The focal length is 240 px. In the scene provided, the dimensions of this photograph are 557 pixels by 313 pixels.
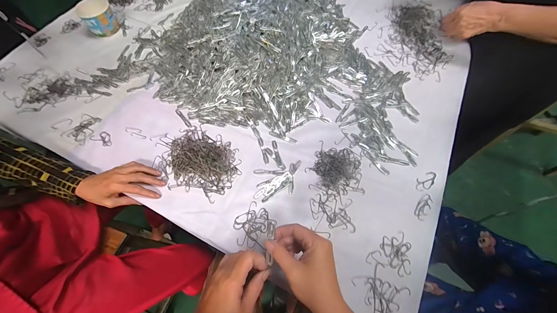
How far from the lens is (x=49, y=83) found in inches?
25.47

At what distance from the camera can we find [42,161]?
18.60 inches

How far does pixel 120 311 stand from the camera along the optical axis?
0.492 m

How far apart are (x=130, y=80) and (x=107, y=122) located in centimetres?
14.0

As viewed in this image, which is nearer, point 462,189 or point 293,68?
point 293,68

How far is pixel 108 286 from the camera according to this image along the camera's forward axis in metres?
0.492

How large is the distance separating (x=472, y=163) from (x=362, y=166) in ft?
4.136

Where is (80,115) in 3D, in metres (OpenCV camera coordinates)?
(-0.500, -0.103, 0.594)

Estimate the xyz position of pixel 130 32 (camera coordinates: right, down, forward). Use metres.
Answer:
(-0.464, -0.389, 0.736)

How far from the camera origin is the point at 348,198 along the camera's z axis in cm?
48.3

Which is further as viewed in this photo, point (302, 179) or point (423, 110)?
point (423, 110)

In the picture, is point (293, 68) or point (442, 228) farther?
point (442, 228)

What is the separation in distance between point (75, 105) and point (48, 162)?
20.4cm

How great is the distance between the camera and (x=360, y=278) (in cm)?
41.5

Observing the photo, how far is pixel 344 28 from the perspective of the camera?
0.706m

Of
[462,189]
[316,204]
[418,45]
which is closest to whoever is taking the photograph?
[316,204]

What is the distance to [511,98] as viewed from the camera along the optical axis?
0.617 m

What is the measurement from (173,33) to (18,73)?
1.438 ft

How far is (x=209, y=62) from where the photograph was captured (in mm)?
616

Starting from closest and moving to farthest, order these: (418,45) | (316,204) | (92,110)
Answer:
(316,204) → (92,110) → (418,45)

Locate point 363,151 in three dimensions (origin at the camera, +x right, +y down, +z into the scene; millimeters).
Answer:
(191, -12, 529)

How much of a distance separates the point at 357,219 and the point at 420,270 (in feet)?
0.430

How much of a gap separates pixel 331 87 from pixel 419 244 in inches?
15.97
